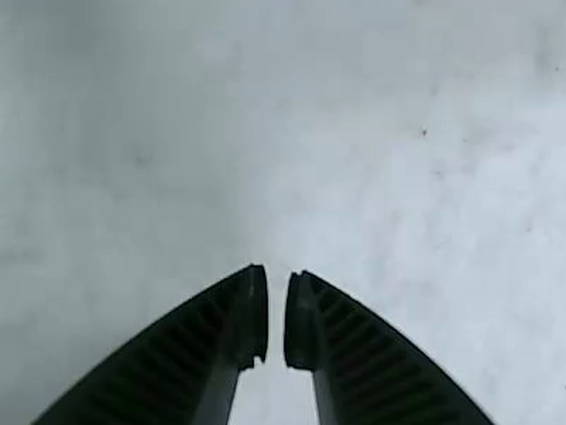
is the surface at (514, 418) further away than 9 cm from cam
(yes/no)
Yes.
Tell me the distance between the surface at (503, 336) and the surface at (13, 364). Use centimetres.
The distance is about 13.2 cm.
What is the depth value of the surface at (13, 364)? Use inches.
The surface at (13, 364) sits about 6.9 in away.
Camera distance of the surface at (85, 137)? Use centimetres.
Depth: 18.4 cm.
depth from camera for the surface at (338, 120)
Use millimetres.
It's about 183 mm away.
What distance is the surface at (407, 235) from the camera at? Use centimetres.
17.8 cm from the camera.
